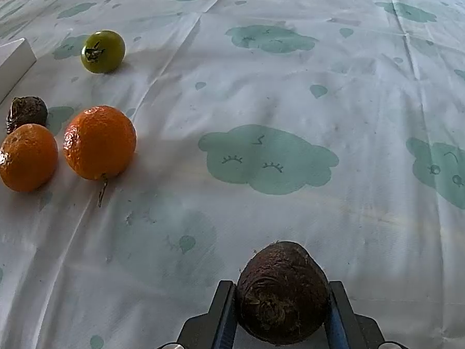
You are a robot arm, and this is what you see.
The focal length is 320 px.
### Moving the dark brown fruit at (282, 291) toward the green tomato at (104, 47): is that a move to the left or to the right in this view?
Left

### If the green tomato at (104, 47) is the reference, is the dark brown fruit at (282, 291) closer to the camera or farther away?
Closer

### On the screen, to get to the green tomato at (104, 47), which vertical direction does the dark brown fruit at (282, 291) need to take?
Up

